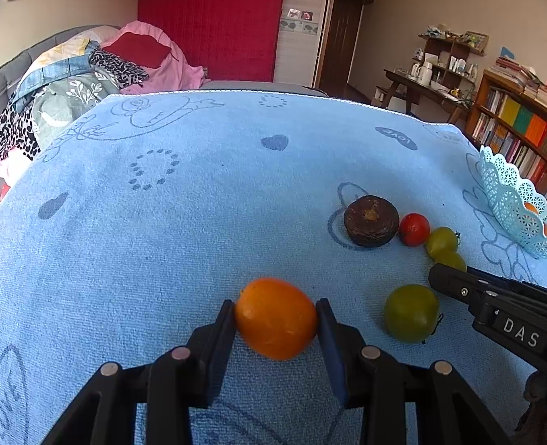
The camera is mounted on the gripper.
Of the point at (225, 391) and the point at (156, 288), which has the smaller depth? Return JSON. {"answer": "point at (225, 391)"}
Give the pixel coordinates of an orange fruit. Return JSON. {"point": [276, 318]}
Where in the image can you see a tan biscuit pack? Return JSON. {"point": null}
